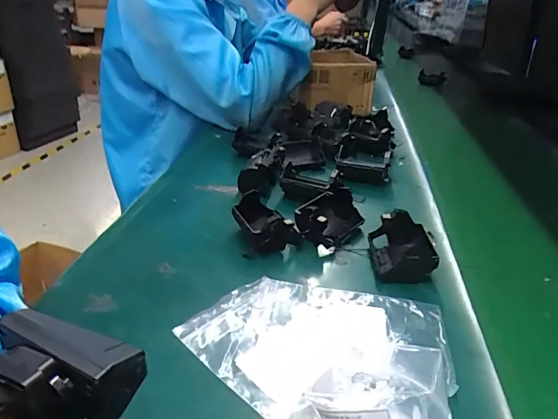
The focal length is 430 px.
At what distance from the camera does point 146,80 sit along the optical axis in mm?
844

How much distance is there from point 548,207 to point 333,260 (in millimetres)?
828

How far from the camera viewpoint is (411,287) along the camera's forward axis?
15.19 inches

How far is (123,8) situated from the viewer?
79.6 centimetres

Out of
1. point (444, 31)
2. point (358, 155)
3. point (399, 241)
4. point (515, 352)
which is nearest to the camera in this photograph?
point (515, 352)

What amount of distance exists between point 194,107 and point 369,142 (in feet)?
1.153

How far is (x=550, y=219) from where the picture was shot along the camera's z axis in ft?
3.287

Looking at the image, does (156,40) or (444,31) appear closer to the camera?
(156,40)

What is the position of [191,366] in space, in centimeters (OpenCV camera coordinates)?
(-6.1, 11.0, 30.0)

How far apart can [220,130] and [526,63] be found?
0.912 m

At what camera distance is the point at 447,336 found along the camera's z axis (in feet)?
1.088

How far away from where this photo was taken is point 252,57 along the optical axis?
80.4cm

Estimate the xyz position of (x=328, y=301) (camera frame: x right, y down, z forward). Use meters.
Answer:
(0.042, 0.077, 0.359)

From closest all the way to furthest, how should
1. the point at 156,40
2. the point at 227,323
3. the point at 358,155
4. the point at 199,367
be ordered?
the point at 199,367
the point at 227,323
the point at 358,155
the point at 156,40

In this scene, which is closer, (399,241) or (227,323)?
(227,323)

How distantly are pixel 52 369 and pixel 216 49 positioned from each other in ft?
2.208

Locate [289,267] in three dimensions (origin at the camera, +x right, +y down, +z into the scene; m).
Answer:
(0.010, 0.057, 0.420)

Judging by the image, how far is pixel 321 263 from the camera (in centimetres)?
43.1

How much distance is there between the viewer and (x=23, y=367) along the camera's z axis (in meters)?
0.176

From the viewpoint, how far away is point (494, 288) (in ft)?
1.382

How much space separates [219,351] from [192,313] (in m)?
0.043

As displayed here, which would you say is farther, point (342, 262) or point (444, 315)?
point (342, 262)

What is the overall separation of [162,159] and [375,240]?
552 mm
